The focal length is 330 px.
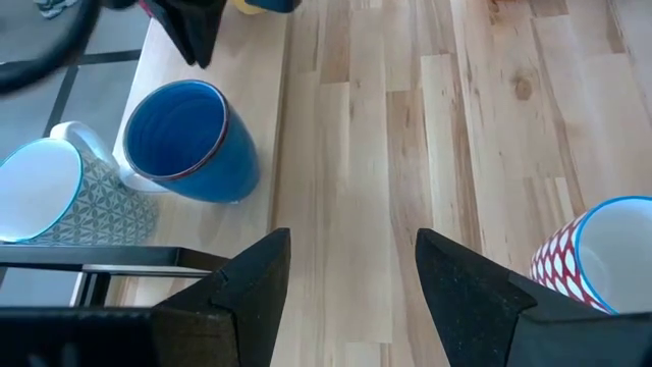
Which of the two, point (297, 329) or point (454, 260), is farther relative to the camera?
point (297, 329)

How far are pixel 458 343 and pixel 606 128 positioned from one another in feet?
1.243

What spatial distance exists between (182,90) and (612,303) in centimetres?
40.9

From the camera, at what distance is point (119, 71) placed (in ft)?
5.302

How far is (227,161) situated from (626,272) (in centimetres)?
35.4

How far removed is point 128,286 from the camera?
36.7cm

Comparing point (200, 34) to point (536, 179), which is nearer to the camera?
point (200, 34)

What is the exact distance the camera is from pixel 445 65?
1.309ft

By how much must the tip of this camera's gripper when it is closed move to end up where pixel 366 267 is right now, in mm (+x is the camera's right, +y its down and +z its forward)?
(28, 62, 223)

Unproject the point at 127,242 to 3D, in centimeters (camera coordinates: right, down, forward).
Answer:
(-19.1, 5.3, 31.2)

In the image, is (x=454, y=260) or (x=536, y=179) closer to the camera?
(x=454, y=260)

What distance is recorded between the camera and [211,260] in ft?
0.677

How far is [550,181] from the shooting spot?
1.085 feet

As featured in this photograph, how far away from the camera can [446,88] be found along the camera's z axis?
15.28 inches

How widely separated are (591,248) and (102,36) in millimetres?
2212

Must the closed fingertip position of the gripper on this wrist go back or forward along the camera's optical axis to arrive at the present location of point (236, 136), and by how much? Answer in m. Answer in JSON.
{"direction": "forward", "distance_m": 0.152}

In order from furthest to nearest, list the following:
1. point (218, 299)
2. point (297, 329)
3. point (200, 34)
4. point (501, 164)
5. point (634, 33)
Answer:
point (634, 33), point (501, 164), point (297, 329), point (200, 34), point (218, 299)

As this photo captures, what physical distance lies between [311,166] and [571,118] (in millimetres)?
286

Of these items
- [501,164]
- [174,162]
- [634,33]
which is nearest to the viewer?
[174,162]

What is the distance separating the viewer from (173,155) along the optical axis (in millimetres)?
285

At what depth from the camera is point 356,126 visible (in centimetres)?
39.1

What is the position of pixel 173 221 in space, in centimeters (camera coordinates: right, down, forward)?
(-15.8, 3.6, 33.6)

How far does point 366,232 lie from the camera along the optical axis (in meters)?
0.345

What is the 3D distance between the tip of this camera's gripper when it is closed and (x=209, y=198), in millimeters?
206

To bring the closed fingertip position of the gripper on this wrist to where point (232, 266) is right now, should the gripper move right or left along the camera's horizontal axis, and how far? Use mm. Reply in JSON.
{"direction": "left", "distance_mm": 32}

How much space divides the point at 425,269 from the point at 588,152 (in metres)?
0.341

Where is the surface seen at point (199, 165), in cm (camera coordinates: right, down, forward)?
(-9.3, -1.5, 23.7)
